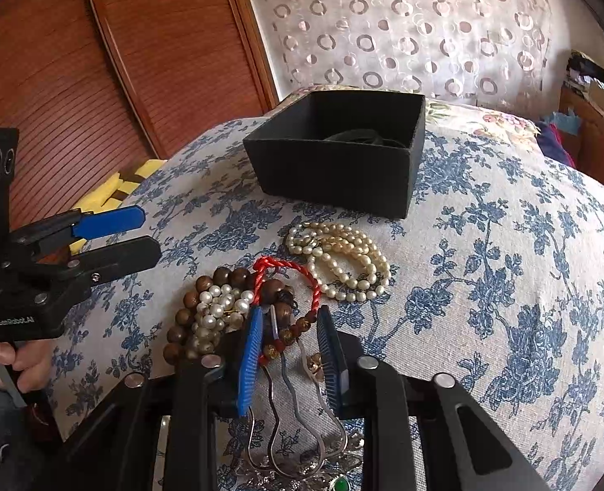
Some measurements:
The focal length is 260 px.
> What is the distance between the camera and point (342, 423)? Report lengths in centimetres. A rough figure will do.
~10 centimetres
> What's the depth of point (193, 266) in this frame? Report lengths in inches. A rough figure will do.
~7 inches
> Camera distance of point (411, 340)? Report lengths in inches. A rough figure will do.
~5 inches
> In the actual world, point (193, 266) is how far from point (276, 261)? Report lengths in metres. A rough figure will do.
~0.08 metres
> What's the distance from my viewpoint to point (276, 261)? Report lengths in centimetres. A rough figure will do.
~16 centimetres
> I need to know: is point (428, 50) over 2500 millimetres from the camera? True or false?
false
